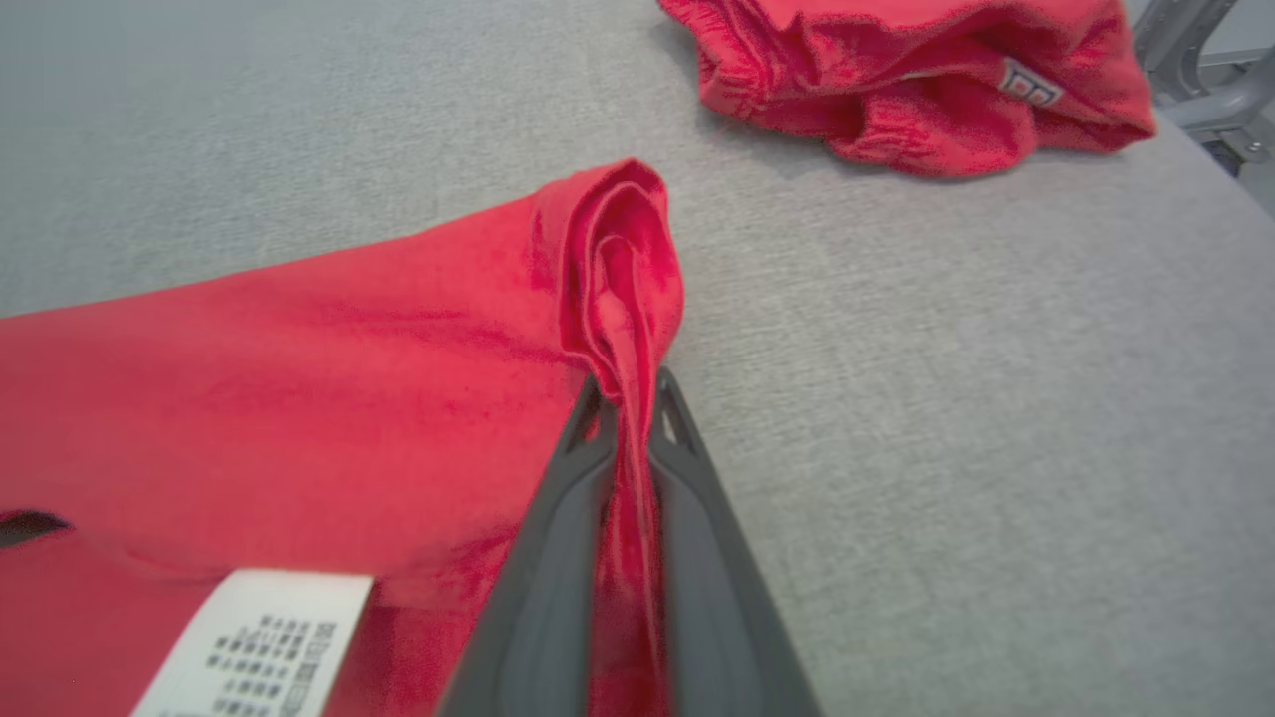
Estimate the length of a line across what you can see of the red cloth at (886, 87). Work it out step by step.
Real size ≈ 15.0 cm
Endpoints: (699, 87), (1147, 87)
Size in pixels = 1147 − 699 = 448 px
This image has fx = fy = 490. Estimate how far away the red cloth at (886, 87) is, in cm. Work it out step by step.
Depth = focal length × real size ÷ size in pixels = 490 × 15.0 ÷ 448 = 16.4 cm
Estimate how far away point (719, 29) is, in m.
0.175
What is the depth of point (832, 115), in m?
0.158
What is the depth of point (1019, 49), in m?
0.141
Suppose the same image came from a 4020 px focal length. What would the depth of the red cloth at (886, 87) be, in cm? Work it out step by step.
Depth = focal length × real size ÷ size in pixels = 4020 × 15.0 ÷ 448 = 134.6 cm
